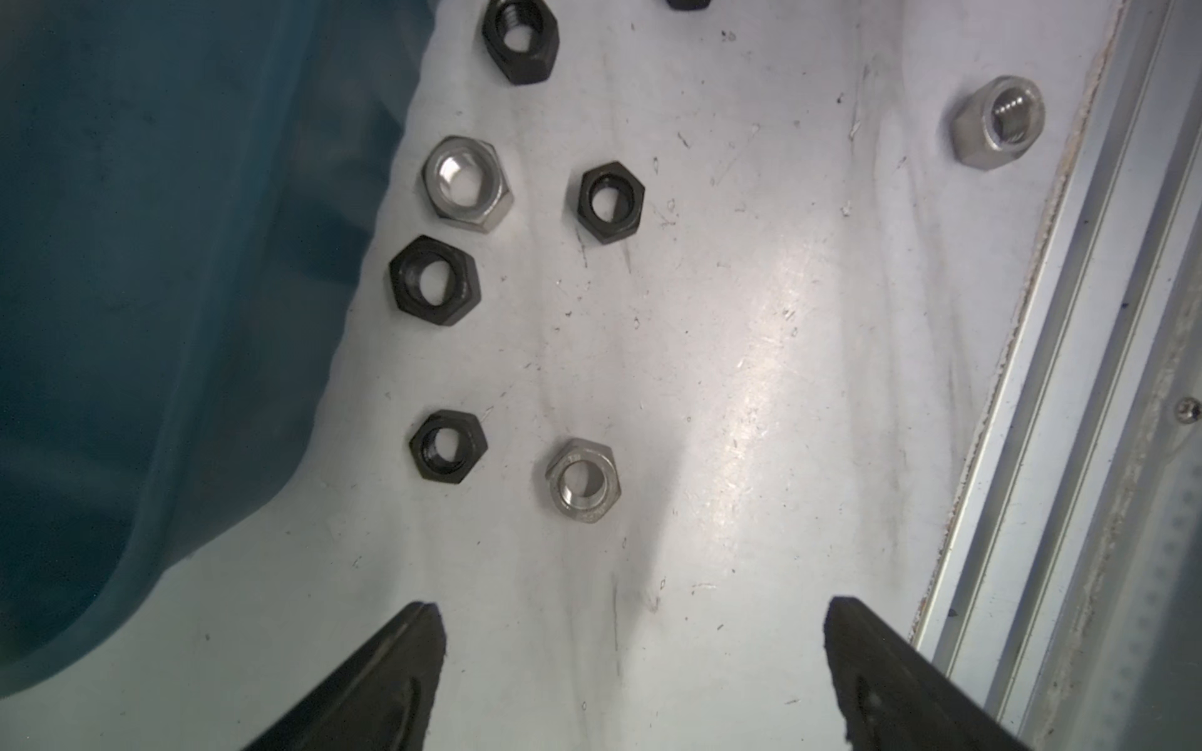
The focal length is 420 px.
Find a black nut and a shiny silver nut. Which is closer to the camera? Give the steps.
Black nut: pixel (423, 251), depth: about 12.9 cm
Shiny silver nut: pixel (582, 473), depth: about 15.0 cm
Compare the depths: 12.9 < 15.0
Closer: black nut
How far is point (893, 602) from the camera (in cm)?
17.3
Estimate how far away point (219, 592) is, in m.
0.143
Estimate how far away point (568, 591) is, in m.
0.157
